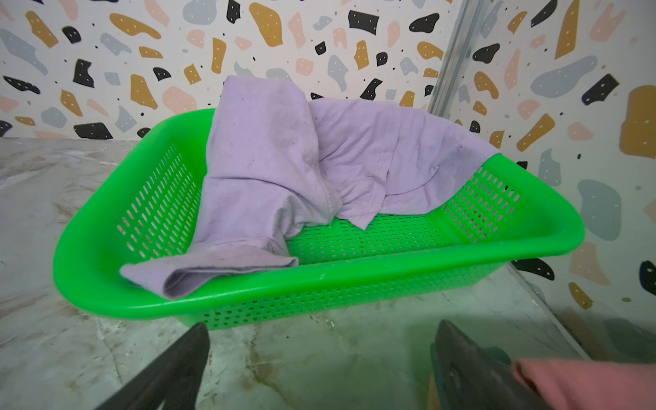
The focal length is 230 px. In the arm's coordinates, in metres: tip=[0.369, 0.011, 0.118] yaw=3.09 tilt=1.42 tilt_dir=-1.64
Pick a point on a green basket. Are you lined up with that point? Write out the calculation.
Green basket: at (354, 280)
Going straight down, the gripper lands: below the image
Offset right in the image: about 0.020 m
Offset up in the image: about 0.036 m
Image right, in the arm's axes = (cos(yaw), sin(yaw)) = (cos(3.09), sin(3.09)) = (-0.999, 0.052)
Image up, in the arm's axes = (-sin(yaw), cos(yaw)) = (-0.052, -0.999)
Move = offset right * image right + offset up * image up = 0.020 * (-0.999, 0.052) + 0.036 * (-0.052, -0.999) = (-0.022, -0.035) m
Goal = tip + move = (0.369, 0.011) + (-0.022, -0.035) = (0.347, -0.024) m
Length of the move = sqrt((-0.022)^2 + (-0.035)^2) = 0.041 m
Lined up (within 0.02 m)? 0.041 >= 0.02, so no
